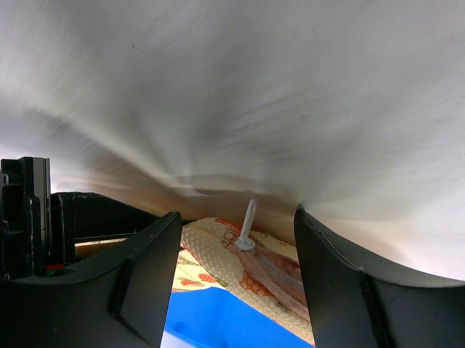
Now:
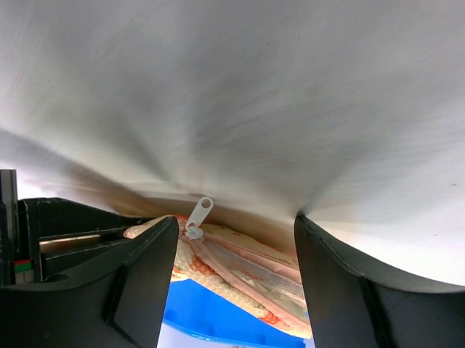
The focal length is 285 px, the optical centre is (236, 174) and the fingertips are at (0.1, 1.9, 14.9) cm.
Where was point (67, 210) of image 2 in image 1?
[103, 207]
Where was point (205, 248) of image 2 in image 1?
[256, 262]
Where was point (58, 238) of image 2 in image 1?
[94, 239]
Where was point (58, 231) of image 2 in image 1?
[94, 232]
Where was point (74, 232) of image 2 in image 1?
[110, 233]
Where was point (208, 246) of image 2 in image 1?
[260, 261]
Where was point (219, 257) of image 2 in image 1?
[272, 275]
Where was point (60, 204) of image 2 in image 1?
[96, 200]
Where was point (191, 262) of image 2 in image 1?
[241, 278]
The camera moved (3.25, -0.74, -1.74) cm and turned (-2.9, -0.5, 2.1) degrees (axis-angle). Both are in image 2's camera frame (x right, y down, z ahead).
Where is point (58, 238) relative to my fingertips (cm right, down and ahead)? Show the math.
In image 1: (94, 239)
Lens distortion: small
Without the rotation = (94, 239) rotated by (2.9, 0.5, -2.1) degrees = (101, 229)
Shift in x = 101 − 58 = 43 px
Pixels from centre = 101 − 236 = -135 px
Depth = (focal length × move right − pixels from centre × move ahead) ÷ shift = (285 × 3.25 − (-135) × (-1.74)) ÷ 43 = (926.25 − 234.9) ÷ 43 = 691.35 ÷ 43 = 16.1 cm
Right of the camera ≈ -10.2 cm
Down from the camera ≈ 3.7 cm
Offset = (right, down, depth) − fingertips = (-10.2, 3.7, 16.1) − (0.1, 1.9, 14.9) = (-10.3, 1.8, 1.2) cm
Between the fingers? no
